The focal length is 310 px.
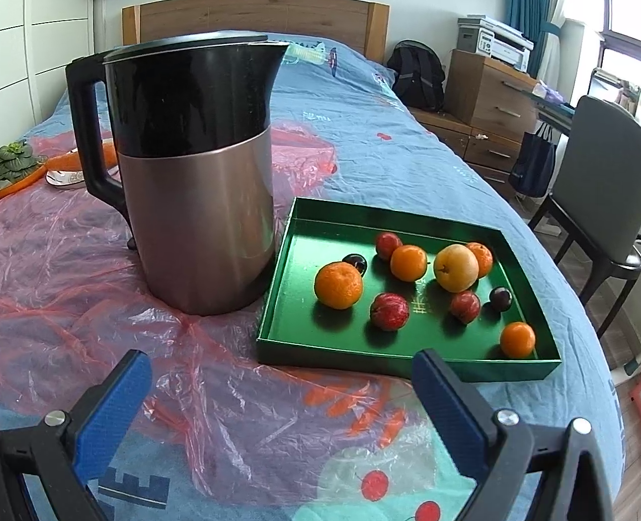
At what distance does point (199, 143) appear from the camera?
18.2 cm

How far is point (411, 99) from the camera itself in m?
1.50

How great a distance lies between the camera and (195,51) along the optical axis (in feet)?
0.47

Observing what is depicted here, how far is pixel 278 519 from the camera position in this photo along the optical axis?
0.15m

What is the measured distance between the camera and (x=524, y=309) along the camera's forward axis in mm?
312

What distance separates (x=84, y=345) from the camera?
0.20 m

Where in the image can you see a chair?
(603, 196)

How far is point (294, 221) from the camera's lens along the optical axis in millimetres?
378

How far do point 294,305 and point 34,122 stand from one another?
166.6 cm

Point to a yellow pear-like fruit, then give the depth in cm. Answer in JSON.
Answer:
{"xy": [457, 269], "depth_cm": 30.7}

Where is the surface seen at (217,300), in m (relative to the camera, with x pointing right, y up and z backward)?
(-0.094, -0.037, -0.270)

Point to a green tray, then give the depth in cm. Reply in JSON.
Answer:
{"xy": [286, 276], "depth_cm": 32.1}

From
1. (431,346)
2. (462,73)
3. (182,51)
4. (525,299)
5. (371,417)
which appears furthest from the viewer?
(462,73)

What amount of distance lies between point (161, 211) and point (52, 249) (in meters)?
0.24

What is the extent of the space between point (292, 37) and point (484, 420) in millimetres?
1554

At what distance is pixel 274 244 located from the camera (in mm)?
303

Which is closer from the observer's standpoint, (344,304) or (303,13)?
(344,304)

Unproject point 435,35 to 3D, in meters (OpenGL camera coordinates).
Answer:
(0.756, 1.350, -1.424)

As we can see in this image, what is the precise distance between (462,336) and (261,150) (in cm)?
25.6

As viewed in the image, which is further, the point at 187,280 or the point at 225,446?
the point at 187,280
